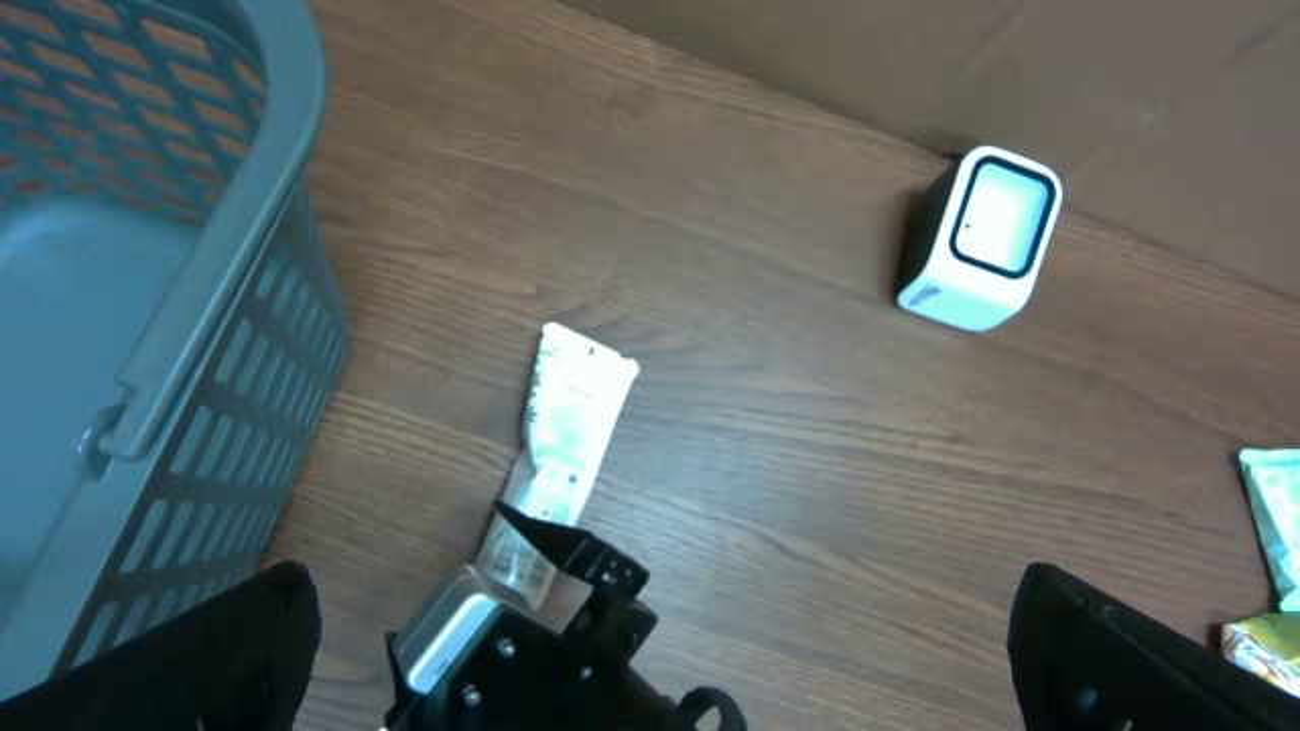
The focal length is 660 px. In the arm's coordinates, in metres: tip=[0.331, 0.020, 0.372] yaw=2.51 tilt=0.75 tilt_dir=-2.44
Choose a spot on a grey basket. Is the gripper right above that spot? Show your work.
Grey basket: pixel (173, 317)
Spot straight below the gripper: (531, 557)
Offset right in the image ~ -0.121 m
Offset up in the image ~ 0.071 m
Image right, in the arm's axes = (cos(yaw), sin(yaw)) = (cos(2.51), sin(2.51)) = (-0.807, 0.590)
Image up, in the arm's axes = (-sin(yaw), cos(yaw)) = (-0.590, -0.807)
Move = offset right * image right + offset up * image up = -0.121 * (-0.807, 0.590) + 0.071 * (-0.590, -0.807) = (0.056, -0.129) m
Goal = tip + move = (0.331, 0.020) + (0.056, -0.129) = (0.387, -0.109) m
Length of the move = sqrt(0.056**2 + (-0.129)**2) = 0.141 m
Lined up (within 0.02 m)? 0.141 >= 0.02, so no
